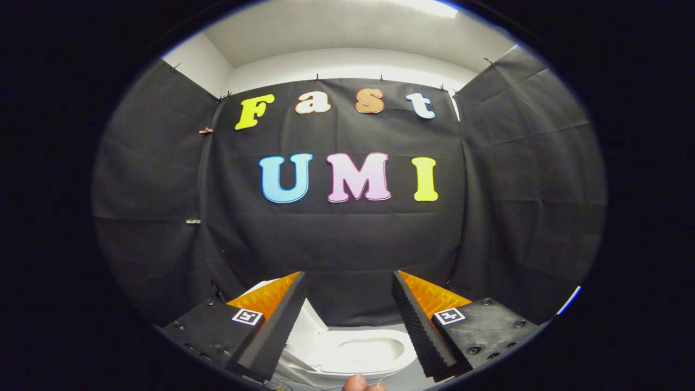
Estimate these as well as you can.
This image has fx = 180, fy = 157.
### Find the distance between the spot at (245, 93) and the spot at (390, 74). [cm]
Straight line: 117.8 centimetres.

### In this photo, does the spot at (391, 253) lie less than 40 centimetres from the point the shot was taken from?
no

### How far is the spot at (390, 74) from me, looking through this camera (cm)?
I'd estimate 104.0 centimetres.

### Is the spot at (411, 101) out past 40 centimetres from the camera?
yes

